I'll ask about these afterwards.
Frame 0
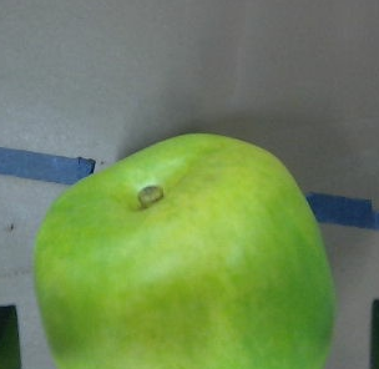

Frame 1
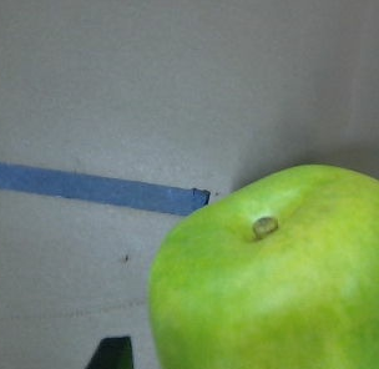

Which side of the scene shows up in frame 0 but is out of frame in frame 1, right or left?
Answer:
right
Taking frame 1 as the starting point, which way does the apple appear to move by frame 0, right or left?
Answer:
left
